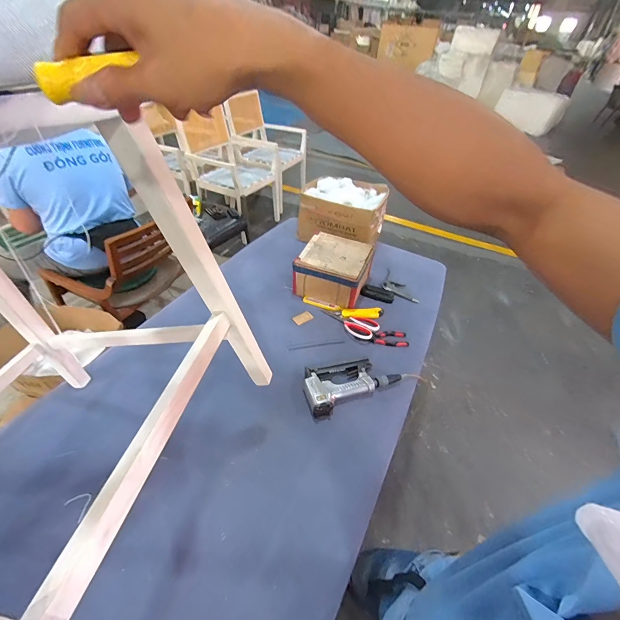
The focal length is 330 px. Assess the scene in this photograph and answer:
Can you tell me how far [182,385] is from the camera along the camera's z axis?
442mm

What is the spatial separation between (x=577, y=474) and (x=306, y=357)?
151.7 cm

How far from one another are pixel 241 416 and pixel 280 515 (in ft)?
0.728

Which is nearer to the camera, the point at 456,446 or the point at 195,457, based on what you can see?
the point at 195,457

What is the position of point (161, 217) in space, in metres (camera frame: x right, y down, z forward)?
(-0.204, -0.127, 0.452)

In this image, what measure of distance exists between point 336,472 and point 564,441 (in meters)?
1.510

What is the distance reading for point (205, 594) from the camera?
538 millimetres

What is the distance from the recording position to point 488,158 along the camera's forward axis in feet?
0.729

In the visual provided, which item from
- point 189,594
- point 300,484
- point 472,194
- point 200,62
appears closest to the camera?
point 200,62

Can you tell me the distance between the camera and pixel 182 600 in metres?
0.527

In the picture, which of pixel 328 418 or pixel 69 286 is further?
pixel 69 286

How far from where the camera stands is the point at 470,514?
1.395 metres

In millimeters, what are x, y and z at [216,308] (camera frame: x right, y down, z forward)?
(-155, -2, 547)

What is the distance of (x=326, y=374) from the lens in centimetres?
86.7

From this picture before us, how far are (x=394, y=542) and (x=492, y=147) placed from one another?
1.471m

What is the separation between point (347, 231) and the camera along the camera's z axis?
1.255 metres

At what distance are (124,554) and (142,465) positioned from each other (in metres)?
0.326

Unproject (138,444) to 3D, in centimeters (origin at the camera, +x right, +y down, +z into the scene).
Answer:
(-19.5, 15.2, 37.1)

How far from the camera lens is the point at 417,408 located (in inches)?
66.99

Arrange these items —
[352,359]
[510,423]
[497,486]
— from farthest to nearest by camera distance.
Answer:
[510,423]
[497,486]
[352,359]

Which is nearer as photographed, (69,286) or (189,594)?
(189,594)

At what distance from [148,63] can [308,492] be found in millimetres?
727

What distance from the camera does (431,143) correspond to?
22.6 centimetres
